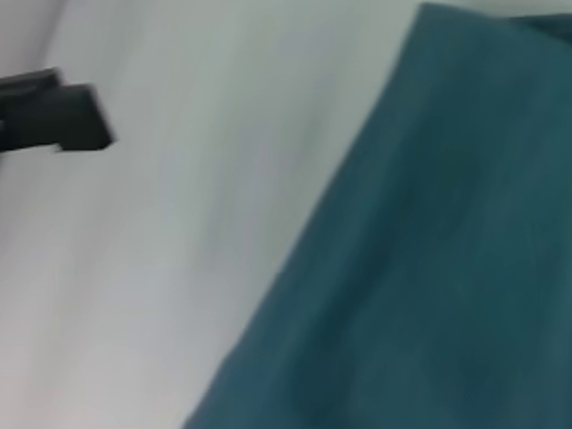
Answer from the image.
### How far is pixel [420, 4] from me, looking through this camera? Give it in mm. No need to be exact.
426 mm

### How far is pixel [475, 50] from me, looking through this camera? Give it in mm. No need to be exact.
382 mm

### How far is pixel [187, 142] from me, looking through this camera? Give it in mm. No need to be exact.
596 mm

